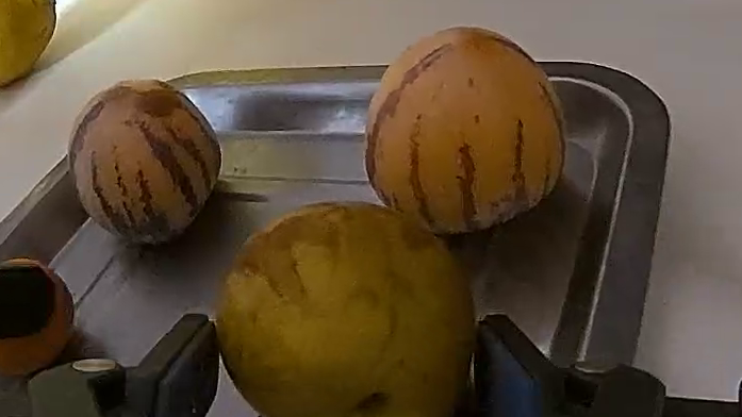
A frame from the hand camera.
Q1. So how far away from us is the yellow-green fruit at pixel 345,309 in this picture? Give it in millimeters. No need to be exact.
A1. Roughly 131 millimeters

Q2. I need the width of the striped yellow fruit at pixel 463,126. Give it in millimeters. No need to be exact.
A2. Roughly 48 millimeters

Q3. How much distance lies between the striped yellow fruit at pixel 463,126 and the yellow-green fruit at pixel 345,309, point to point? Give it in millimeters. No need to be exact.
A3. Roughly 65 millimeters

